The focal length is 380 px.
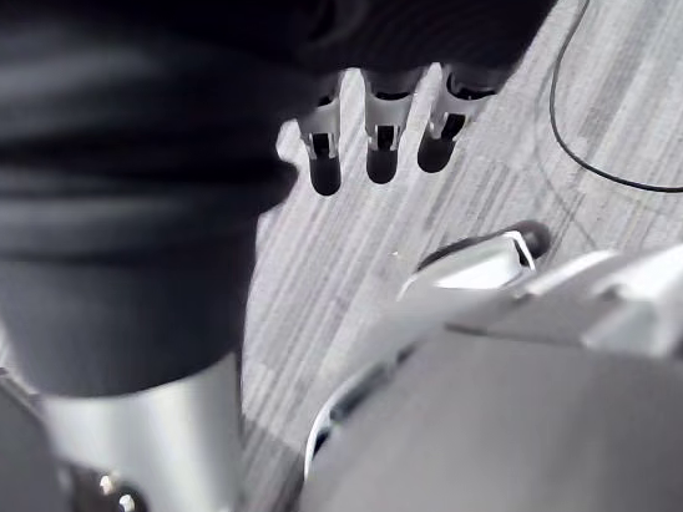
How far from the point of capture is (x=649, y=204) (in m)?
0.527

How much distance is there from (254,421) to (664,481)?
2.029ft

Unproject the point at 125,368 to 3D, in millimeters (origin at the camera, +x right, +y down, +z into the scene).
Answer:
(-36, 18, 61)

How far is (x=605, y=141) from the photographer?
0.544 m

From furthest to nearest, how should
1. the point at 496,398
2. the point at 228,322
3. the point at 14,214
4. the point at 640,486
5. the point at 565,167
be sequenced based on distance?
the point at 565,167
the point at 496,398
the point at 640,486
the point at 228,322
the point at 14,214

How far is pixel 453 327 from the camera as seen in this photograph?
9.04 inches

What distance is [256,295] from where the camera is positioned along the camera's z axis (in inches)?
25.38

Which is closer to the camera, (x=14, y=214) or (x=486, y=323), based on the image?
(x=14, y=214)

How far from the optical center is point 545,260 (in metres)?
0.549

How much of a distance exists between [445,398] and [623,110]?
1.954ft

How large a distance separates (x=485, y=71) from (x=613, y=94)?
617 mm

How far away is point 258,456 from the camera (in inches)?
24.63

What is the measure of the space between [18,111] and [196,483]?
6.8 centimetres

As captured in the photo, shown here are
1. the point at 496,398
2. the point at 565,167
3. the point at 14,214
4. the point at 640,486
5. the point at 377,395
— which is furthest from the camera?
the point at 565,167

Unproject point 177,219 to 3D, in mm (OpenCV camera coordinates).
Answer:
(-24, -5, 55)

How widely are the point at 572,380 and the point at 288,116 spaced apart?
14.1cm

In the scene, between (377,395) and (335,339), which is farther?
(335,339)

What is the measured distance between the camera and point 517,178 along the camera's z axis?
568 millimetres

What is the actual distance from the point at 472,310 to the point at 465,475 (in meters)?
0.136

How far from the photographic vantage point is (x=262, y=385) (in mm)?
632

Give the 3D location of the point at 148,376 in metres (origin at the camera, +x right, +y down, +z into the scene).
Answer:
(-0.033, 0.021, 0.064)

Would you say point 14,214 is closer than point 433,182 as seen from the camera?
Yes

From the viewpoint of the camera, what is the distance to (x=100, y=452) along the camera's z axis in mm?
65
